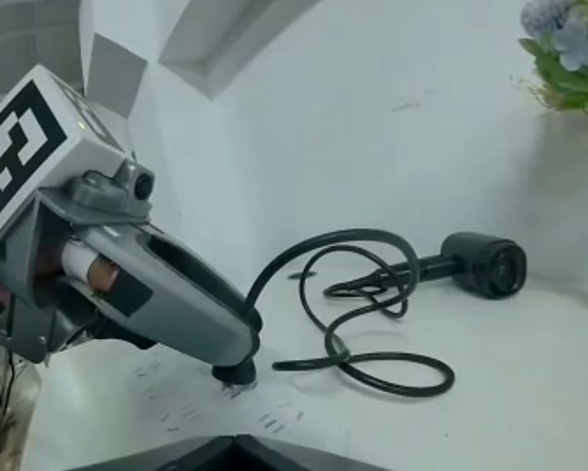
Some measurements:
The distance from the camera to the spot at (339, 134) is 58 cm.
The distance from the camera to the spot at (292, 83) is 65 cm.
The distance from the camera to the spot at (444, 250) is 39 cm.
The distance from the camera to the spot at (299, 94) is 64 cm.
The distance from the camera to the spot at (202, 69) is 88 cm.
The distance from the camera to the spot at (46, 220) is 9 cm.
